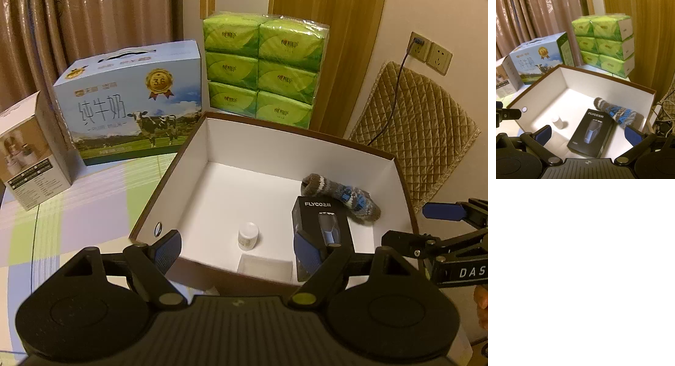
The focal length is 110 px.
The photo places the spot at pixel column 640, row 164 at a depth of 47 mm.
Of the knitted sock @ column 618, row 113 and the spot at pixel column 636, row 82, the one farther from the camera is the spot at pixel column 636, row 82.
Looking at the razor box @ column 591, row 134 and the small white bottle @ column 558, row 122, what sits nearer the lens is the razor box.
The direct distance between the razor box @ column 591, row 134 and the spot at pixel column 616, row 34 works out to 330 mm.
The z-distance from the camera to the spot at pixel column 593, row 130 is 278 mm.
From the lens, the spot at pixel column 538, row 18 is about 1090 mm away.
